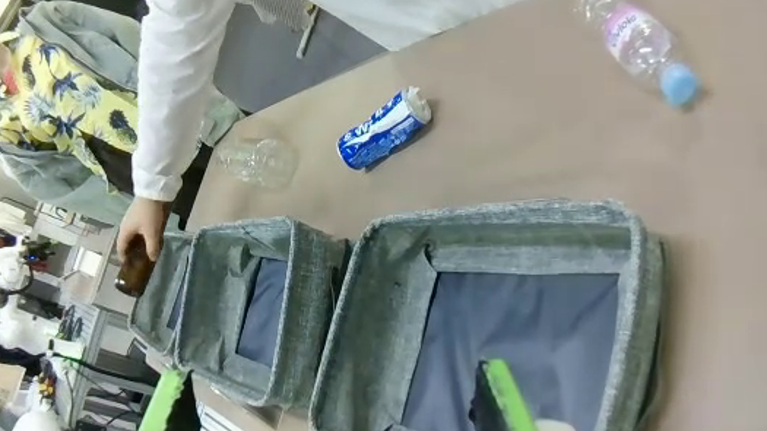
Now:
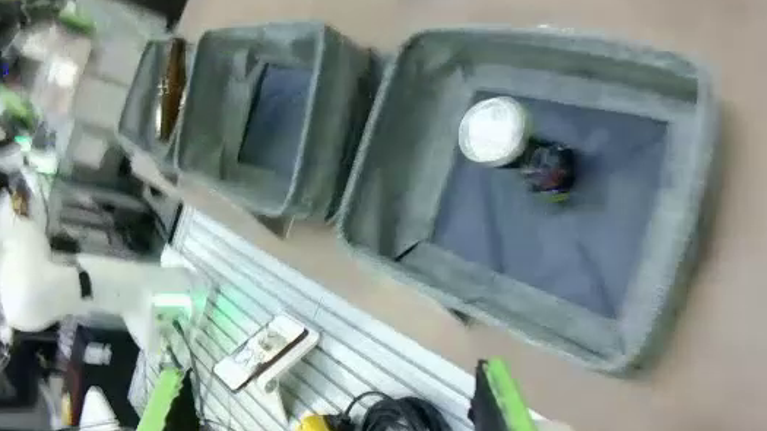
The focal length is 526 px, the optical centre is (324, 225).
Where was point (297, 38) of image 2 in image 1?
[276, 235]
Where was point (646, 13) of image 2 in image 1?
[592, 167]
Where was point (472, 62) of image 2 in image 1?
[434, 244]
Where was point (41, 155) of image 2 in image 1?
[67, 340]
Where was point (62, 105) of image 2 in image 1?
[87, 294]
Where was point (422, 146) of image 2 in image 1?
[392, 332]
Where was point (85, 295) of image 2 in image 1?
out of view
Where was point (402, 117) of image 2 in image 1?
[368, 306]
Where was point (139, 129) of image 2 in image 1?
[151, 322]
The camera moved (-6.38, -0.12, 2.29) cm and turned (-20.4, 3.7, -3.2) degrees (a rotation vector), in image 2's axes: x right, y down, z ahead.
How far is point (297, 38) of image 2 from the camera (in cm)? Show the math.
Same point in image 1: (276, 235)
Lens distortion: too large to triangulate
Estimated depth ~ 58.1 cm
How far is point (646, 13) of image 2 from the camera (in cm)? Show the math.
Same point in image 1: (592, 167)
Lens distortion: too large to triangulate
Estimated depth ~ 37.3 cm
